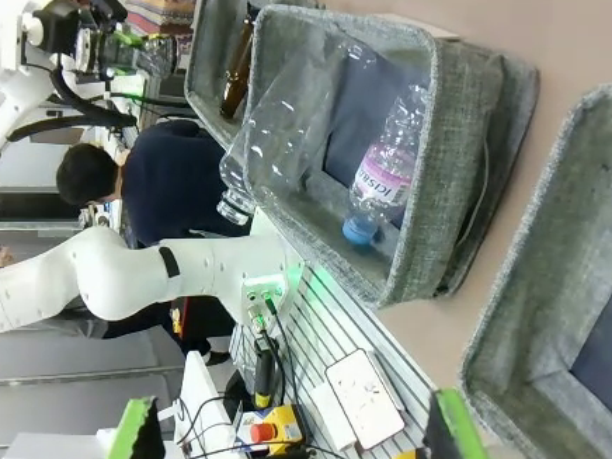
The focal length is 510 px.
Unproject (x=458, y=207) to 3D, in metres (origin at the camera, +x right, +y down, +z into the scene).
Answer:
(0.114, -0.018, 0.370)

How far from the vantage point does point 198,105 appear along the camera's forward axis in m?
0.84

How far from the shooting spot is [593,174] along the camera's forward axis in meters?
0.29

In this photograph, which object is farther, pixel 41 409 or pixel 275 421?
pixel 41 409

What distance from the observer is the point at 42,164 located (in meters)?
4.27

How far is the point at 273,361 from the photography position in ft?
3.23

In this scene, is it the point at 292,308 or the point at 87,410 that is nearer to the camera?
the point at 292,308

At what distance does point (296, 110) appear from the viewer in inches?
22.94

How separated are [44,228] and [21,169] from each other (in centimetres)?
60.2

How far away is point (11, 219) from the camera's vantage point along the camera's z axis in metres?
4.30

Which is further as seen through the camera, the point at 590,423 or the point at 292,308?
the point at 292,308

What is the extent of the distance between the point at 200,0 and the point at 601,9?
670mm

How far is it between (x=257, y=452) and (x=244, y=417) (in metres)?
0.09

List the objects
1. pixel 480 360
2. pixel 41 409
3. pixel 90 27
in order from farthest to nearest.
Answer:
pixel 41 409 → pixel 90 27 → pixel 480 360

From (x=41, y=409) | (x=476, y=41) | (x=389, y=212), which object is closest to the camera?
(x=476, y=41)

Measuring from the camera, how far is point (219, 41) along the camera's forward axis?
2.758 ft

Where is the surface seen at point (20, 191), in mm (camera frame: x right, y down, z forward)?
(-2688, -391, 4287)

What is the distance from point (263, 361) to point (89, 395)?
9.643ft

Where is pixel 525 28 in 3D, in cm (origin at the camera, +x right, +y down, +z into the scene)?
(17.9, -16.5, 36.7)

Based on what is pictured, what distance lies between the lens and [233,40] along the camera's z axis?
2.777 ft

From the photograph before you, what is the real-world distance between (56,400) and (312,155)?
3.37m

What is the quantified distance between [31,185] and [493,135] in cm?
484.0

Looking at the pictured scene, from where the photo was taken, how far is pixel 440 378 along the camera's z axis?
451 mm
